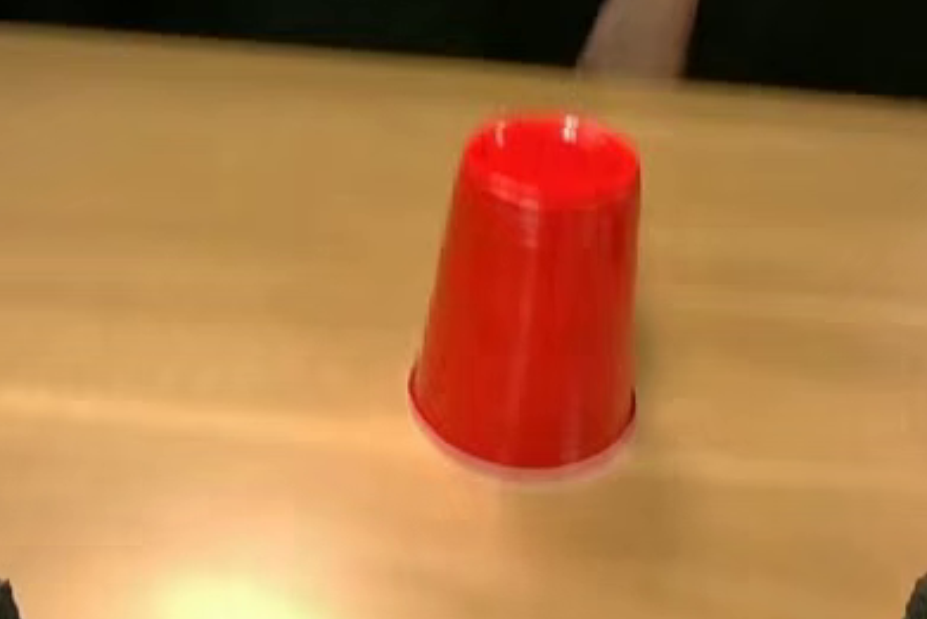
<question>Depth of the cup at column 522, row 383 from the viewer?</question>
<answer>33.1 cm</answer>
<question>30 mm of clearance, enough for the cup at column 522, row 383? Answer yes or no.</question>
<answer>no</answer>
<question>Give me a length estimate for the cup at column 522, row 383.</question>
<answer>13.1 cm</answer>
